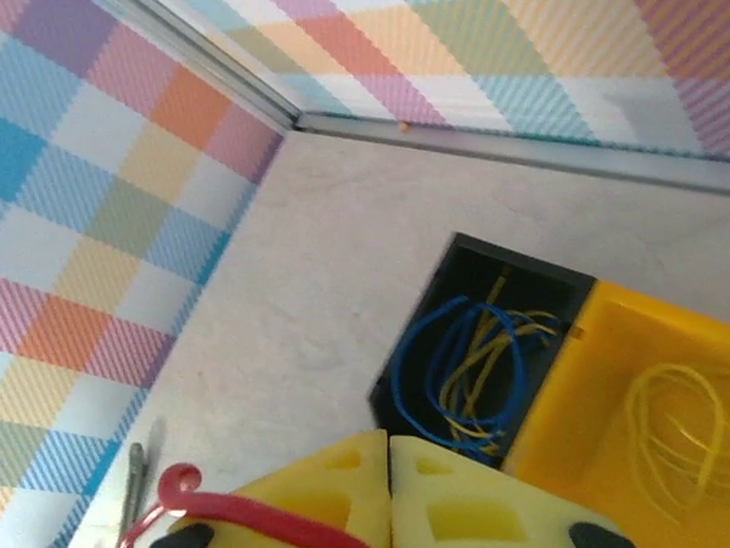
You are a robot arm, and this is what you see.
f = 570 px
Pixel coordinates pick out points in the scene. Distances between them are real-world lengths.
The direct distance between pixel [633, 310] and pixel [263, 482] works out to 283 mm.
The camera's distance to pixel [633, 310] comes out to 308 mm.
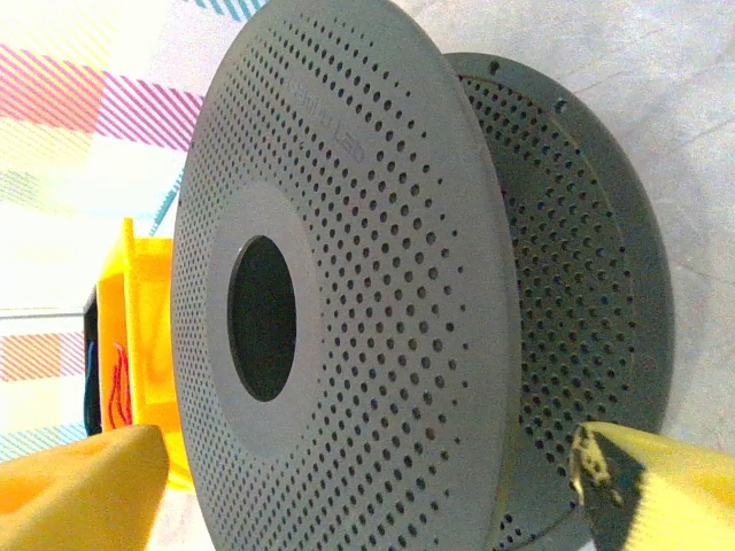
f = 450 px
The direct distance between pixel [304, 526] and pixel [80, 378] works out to 928 mm.
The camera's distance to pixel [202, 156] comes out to 187 mm.
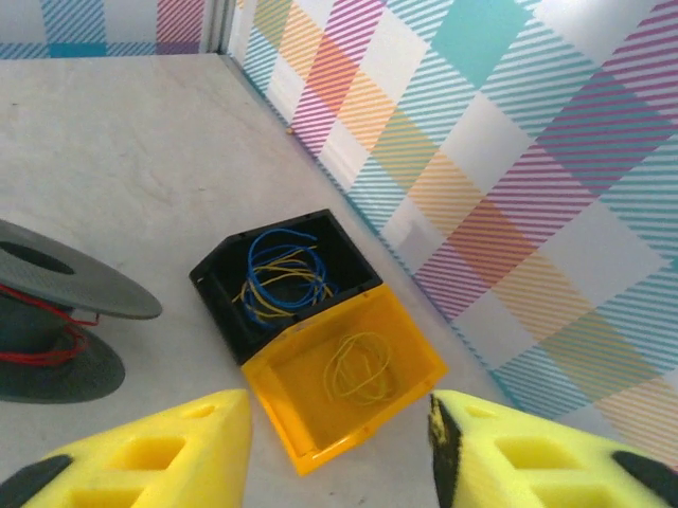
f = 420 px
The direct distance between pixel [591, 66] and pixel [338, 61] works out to 349 mm.
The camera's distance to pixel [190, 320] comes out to 460 mm.
